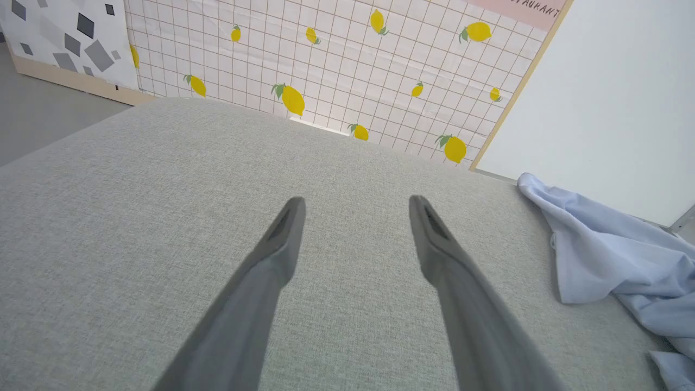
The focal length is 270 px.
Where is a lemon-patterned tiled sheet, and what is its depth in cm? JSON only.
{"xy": [397, 71], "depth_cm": 82.7}
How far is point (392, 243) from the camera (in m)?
0.253
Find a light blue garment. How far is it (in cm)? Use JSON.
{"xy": [623, 258], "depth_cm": 23.6}
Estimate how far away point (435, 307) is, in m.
0.209
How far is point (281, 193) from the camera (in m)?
0.274
